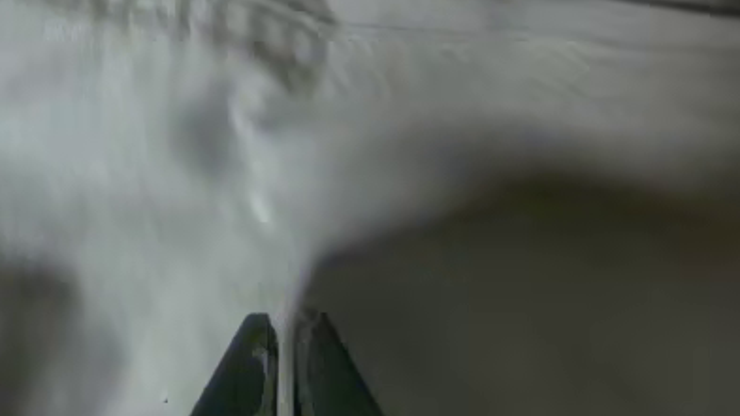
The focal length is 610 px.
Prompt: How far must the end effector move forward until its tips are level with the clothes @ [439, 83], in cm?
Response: Looks like 4.8 centimeters.

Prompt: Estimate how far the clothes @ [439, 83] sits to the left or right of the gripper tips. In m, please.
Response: For the clothes @ [439, 83]: 0.032 meters right.

